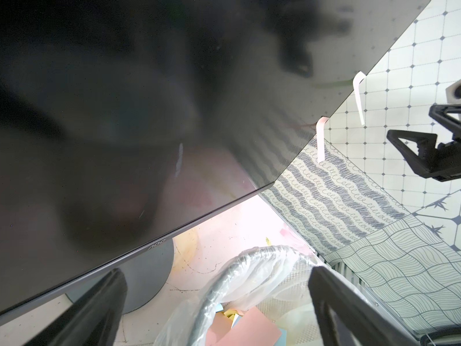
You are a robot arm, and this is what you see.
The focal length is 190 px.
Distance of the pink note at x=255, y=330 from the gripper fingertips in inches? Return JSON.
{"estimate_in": 8.9}
